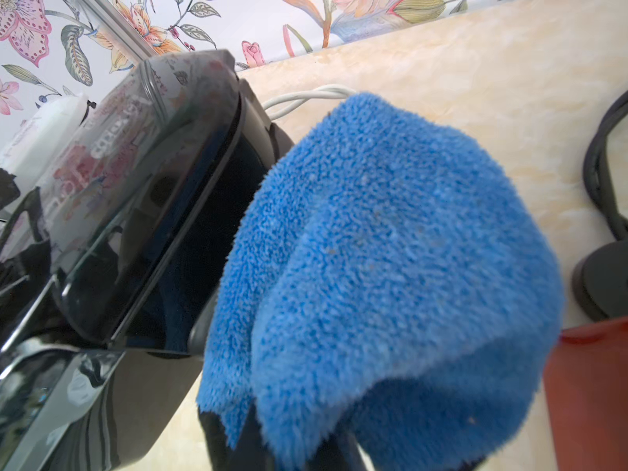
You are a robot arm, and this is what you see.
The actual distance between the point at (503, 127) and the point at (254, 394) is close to 0.320 metres.
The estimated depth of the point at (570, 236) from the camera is 0.229 metres.
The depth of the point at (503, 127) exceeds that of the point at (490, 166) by 0.212 metres.
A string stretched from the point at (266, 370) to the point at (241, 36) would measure 0.591 metres.
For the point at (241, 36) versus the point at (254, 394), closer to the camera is the point at (254, 394).
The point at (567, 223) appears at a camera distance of 0.233 metres.
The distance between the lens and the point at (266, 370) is 0.062 metres.
